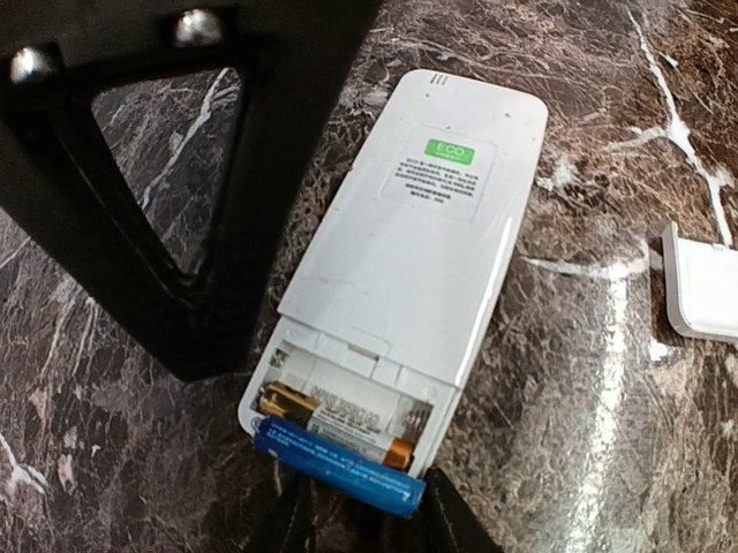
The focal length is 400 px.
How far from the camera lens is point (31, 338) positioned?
0.144 m

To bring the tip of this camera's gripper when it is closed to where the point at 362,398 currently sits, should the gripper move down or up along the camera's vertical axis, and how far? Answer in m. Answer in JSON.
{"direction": "up", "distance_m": 0.023}

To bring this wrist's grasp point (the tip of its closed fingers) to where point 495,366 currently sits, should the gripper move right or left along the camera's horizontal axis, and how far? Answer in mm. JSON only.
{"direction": "right", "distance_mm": 37}

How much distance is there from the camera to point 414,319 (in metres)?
0.099

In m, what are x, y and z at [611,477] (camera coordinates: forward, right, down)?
(0.088, 0.073, 0.058)

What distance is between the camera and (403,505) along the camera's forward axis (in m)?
0.079

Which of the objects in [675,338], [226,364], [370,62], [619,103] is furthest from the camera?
[370,62]

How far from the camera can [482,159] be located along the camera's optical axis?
11.2 cm

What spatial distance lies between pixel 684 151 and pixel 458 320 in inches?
5.03

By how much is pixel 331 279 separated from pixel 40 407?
0.483 feet

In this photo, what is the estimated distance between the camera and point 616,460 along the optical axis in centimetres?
9.0

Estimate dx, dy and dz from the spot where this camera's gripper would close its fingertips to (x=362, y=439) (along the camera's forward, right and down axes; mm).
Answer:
(1, -2, -14)

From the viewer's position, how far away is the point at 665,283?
0.104m

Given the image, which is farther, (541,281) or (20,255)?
(20,255)

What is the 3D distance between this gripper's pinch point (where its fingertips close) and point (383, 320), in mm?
44

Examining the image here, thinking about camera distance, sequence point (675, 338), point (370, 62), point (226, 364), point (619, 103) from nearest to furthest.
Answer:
point (226, 364) → point (675, 338) → point (619, 103) → point (370, 62)

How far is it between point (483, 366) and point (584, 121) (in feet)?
0.347

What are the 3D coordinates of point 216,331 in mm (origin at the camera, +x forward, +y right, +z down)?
(70, -27, 10)

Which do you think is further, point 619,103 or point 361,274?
point 619,103

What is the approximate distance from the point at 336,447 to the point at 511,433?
0.162 feet

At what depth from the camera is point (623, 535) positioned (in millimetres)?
80

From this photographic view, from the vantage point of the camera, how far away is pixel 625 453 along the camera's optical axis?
90 millimetres

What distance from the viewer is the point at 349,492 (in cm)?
8.4

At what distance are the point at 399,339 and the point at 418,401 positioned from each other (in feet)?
0.054

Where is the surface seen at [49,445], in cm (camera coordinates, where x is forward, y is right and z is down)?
(12.2, -13.3, 7.2)

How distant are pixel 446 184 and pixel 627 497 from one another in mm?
109

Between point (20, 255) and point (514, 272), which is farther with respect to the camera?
point (20, 255)
